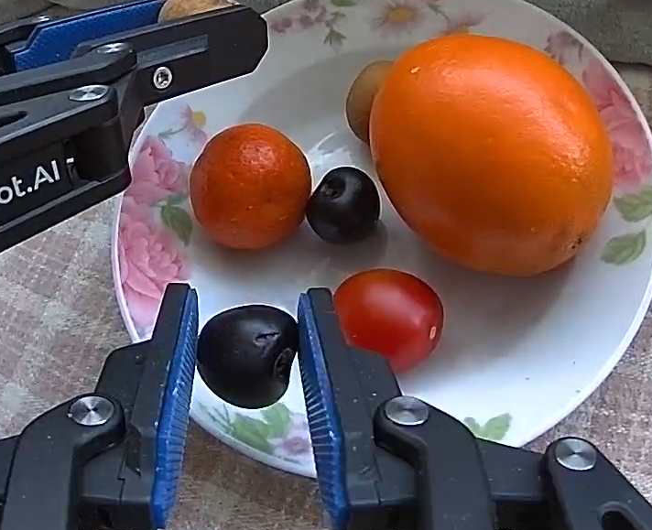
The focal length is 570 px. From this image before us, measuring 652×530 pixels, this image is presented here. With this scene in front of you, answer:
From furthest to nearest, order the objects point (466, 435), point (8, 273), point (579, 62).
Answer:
1. point (8, 273)
2. point (579, 62)
3. point (466, 435)

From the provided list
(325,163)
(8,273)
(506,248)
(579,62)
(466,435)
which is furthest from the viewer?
(8,273)

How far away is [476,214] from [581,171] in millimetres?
29

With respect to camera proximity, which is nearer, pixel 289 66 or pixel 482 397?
pixel 482 397

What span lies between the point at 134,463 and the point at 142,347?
0.095 ft

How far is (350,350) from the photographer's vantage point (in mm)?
105

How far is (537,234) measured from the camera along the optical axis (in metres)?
0.135

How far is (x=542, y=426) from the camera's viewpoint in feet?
0.428

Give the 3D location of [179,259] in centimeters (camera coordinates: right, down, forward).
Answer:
(-4.9, -0.1, 18.5)

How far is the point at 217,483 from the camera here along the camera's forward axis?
0.572ft

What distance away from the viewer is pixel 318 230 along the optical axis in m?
0.181

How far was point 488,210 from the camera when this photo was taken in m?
0.137

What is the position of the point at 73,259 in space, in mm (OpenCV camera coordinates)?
(-106, 0, 222)

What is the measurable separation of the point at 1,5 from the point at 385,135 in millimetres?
292

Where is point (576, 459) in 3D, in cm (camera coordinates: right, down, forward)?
(3.8, 3.1, 7.6)

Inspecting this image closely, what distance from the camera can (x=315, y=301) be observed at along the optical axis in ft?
0.391

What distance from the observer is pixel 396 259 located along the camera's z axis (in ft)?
0.610

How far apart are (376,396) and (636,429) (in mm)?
112

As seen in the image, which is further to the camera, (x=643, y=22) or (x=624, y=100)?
(x=643, y=22)

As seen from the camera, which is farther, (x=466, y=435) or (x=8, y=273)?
(x=8, y=273)

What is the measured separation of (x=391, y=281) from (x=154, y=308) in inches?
2.89

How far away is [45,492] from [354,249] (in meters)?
0.140

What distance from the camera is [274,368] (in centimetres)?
11.7
